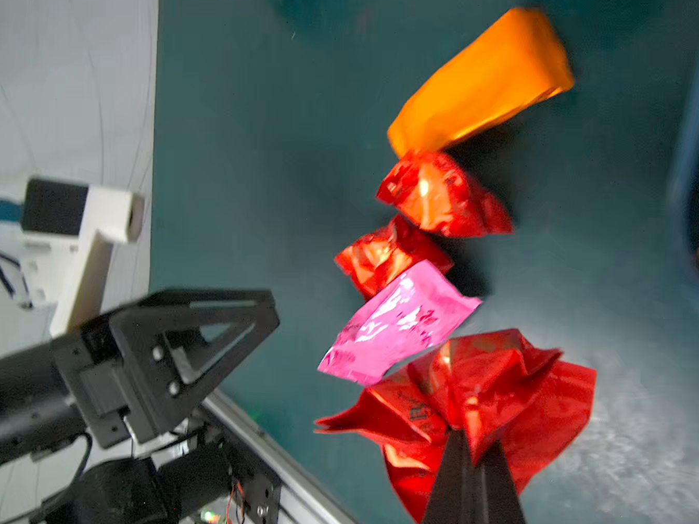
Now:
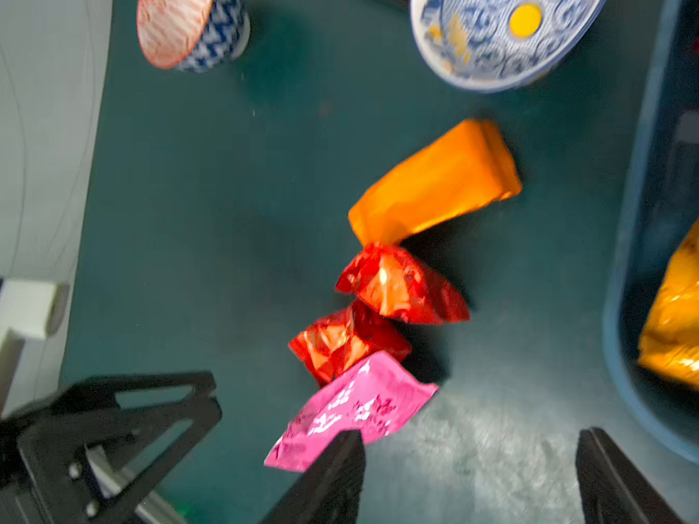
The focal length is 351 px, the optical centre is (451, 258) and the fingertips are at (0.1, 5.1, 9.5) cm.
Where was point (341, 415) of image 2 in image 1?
[386, 324]
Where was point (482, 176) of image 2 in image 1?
[528, 71]
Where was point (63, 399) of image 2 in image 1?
[147, 300]
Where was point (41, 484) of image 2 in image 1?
[131, 360]
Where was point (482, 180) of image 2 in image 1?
[528, 75]
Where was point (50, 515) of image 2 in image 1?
[140, 388]
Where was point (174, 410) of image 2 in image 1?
[237, 312]
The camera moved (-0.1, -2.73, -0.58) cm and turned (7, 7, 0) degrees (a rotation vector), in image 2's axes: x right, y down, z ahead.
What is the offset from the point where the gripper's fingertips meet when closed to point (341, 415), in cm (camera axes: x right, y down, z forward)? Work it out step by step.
Same point in image 1: (386, 324)
Lens distortion: small, but non-square pixels can throw off triangulation
Depth ≈ 24.4 cm
Right of the camera ≈ -7.7 cm
Down from the camera ≈ 10.2 cm
Offset = (right, down, depth) − fingertips = (-7.7, 10.2, 24.4) − (0.1, 5.1, 9.5) = (-7.8, 5.1, 14.9) cm
Between the fingers? no
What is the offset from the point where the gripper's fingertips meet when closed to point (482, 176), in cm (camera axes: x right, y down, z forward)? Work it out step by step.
Same point in image 1: (528, 71)
Lens distortion: small, but non-square pixels can throw off triangulation
Depth ≈ 22.6 cm
Right of the camera ≈ 2.0 cm
Down from the camera ≈ -5.0 cm
Offset = (right, down, depth) − fingertips = (2.0, -5.0, 22.6) − (0.1, 5.1, 9.5) = (1.9, -10.1, 13.1) cm
Between the fingers? no
